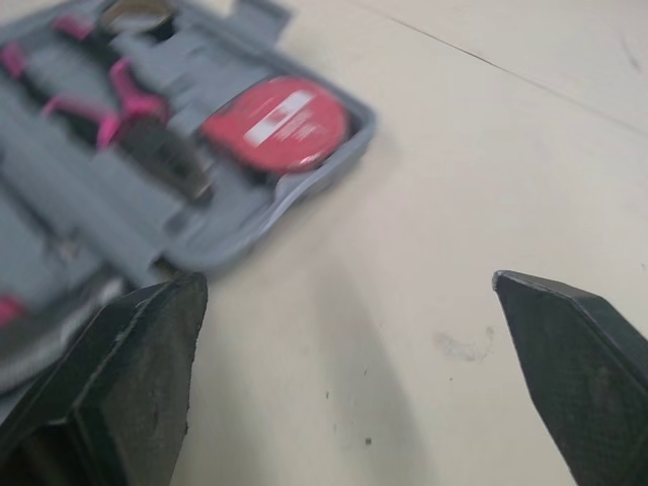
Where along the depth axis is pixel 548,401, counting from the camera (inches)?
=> 3.0
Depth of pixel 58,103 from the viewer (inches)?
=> 7.6
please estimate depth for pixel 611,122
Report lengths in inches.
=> 9.1
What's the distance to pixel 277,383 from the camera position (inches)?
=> 5.9
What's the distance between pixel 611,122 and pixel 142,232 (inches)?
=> 10.4
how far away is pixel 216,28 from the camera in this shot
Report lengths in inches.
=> 9.0
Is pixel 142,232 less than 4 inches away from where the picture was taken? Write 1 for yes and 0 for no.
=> 0
